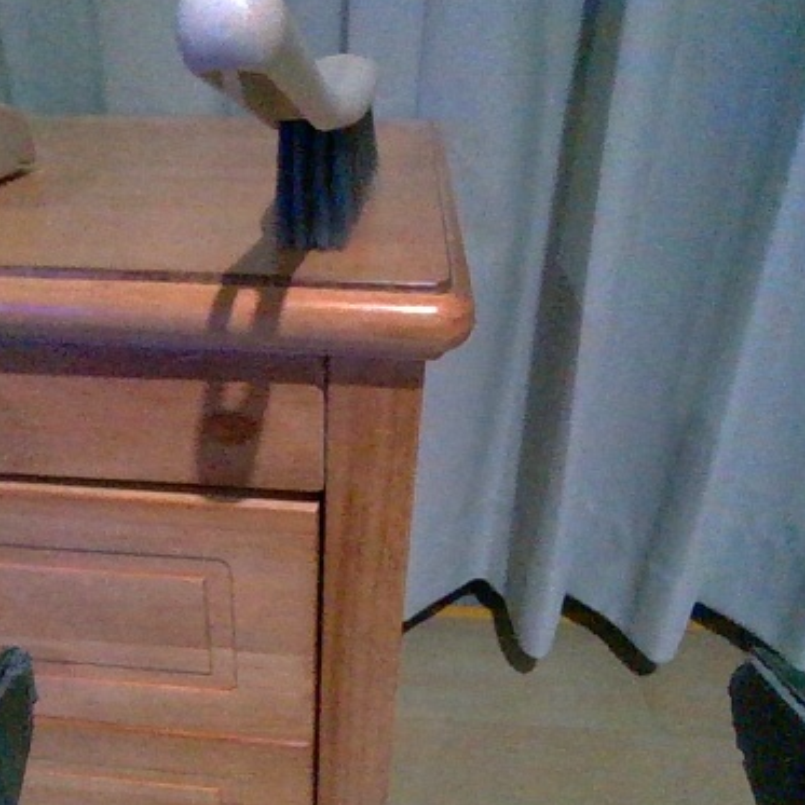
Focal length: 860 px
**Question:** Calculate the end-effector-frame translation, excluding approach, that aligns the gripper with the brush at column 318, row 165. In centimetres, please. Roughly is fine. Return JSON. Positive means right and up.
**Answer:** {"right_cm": 0, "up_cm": 1}

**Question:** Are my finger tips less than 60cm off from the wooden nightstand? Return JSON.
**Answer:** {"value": true}

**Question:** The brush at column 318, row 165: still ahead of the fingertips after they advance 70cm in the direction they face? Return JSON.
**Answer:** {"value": false}

